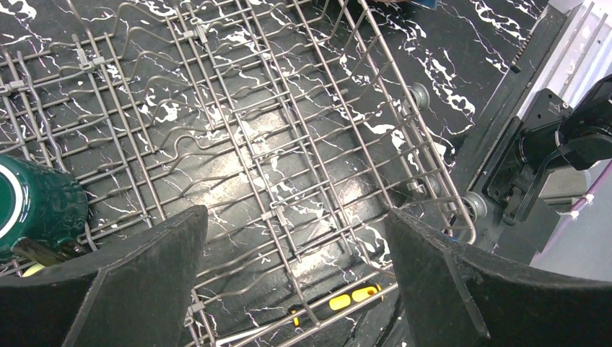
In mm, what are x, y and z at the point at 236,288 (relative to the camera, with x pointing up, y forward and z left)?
(-122, 339, 70)

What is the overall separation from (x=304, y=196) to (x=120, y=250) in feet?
0.937

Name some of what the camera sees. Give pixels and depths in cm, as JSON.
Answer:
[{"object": "dark green mug", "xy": [37, 206], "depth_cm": 23.7}]

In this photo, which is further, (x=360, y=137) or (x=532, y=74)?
(x=532, y=74)

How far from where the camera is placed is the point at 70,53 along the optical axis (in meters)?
0.344

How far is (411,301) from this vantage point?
0.384 ft

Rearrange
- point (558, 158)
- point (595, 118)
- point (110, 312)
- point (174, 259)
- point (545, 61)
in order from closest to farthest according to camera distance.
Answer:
point (110, 312) → point (174, 259) → point (595, 118) → point (558, 158) → point (545, 61)

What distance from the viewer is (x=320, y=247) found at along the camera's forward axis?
357 mm

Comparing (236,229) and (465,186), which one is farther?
(465,186)

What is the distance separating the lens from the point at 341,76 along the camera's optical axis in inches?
15.87

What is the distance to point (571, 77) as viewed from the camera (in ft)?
1.563

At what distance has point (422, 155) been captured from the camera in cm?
40.8

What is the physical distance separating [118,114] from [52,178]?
0.104m

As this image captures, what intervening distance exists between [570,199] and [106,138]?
60.9 cm

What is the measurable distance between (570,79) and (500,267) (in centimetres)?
56.8

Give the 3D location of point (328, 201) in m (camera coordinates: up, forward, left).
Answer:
(-0.029, 0.363, -0.032)

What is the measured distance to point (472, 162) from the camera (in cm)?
42.6

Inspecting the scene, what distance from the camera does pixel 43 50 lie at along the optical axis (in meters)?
0.338
